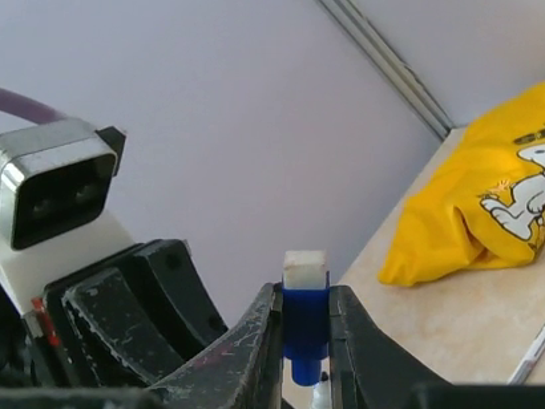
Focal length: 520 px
1. i need the depth for the surface at [503, 279]
51.3 cm
2. Who is nearer to the camera, the surface at [205, 39] or the surface at [394, 306]?
the surface at [394, 306]
3. Measure how far the surface at [43, 355] and the surface at [394, 306] are from each other.
49.8 cm
4. Of the surface at [63, 1] and the surface at [19, 355], which has the smaller depth?
the surface at [19, 355]
